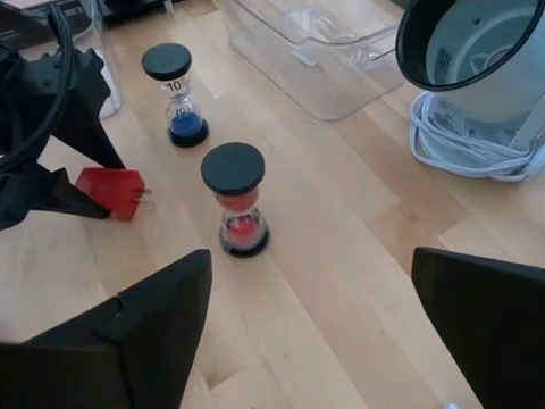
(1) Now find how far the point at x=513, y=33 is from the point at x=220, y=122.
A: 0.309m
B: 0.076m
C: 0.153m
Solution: A: 0.309m
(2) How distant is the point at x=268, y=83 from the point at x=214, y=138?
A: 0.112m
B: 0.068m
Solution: A: 0.112m
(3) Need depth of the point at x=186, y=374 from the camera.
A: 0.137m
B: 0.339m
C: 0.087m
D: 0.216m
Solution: C: 0.087m
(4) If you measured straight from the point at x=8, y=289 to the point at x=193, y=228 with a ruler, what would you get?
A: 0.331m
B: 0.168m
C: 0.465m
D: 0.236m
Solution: B: 0.168m
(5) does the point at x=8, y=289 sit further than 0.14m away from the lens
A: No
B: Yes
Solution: B: Yes
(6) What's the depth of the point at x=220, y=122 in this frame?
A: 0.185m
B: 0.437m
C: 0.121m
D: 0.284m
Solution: B: 0.437m
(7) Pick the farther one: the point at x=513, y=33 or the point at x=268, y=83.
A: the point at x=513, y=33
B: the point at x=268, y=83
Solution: B: the point at x=268, y=83
